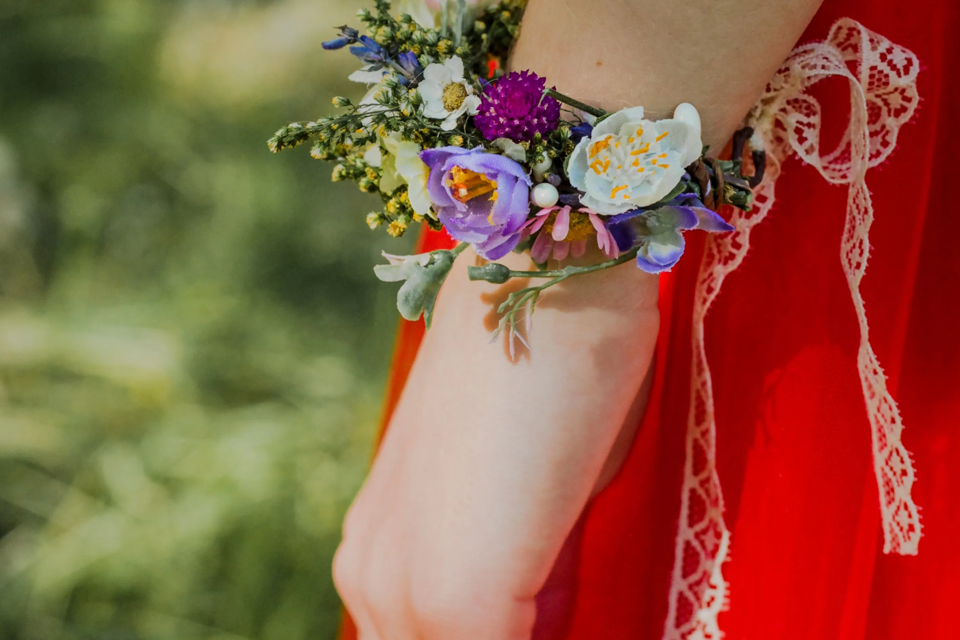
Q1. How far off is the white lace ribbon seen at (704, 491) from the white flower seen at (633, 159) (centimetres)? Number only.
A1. 9.8

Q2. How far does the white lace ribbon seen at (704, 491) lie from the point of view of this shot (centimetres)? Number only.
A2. 50.0

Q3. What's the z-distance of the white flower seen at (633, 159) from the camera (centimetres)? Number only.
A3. 44.1

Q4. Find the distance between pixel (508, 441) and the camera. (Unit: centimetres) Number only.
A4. 46.2

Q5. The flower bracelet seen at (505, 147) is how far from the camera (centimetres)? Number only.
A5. 45.6

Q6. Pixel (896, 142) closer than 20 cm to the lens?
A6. No

